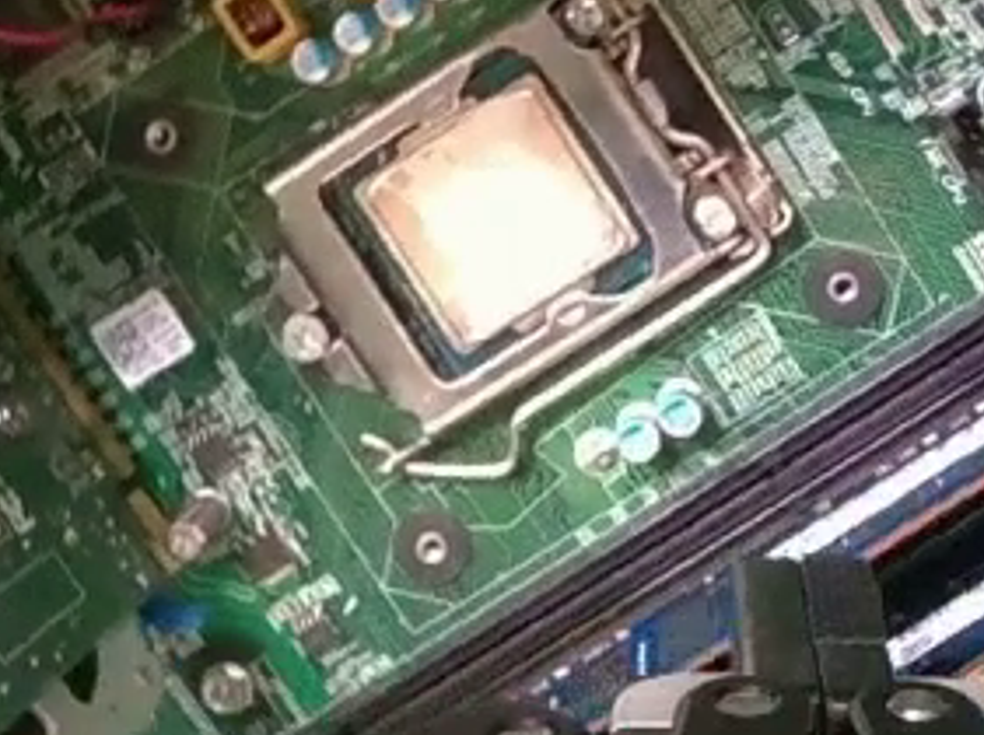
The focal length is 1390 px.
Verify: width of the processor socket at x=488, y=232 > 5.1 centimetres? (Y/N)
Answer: Y
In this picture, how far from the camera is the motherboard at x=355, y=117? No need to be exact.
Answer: About 21 centimetres
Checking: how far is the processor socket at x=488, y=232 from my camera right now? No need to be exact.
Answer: About 21 centimetres
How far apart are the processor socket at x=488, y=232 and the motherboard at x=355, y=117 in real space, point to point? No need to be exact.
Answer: About 3 centimetres
